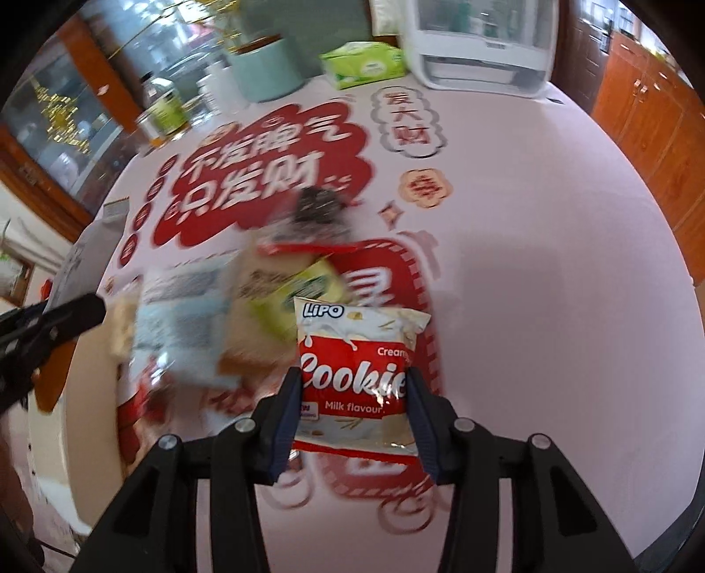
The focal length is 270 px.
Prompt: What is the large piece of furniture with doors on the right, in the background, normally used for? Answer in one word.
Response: Storage

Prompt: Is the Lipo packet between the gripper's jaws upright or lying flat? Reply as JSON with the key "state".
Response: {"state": "upright"}

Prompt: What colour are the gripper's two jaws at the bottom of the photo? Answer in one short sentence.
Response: The gripper's jaws are black.

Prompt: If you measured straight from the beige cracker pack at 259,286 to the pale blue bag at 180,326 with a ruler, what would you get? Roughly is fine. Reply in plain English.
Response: The beige cracker pack at 259,286 and the pale blue bag at 180,326 are 9 cm apart.

